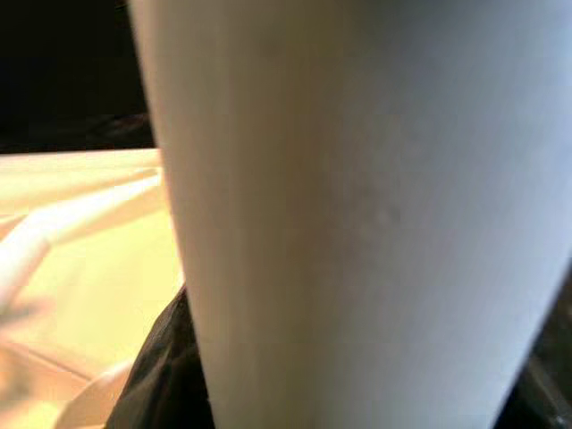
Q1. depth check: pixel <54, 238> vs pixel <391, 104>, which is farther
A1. pixel <54, 238>

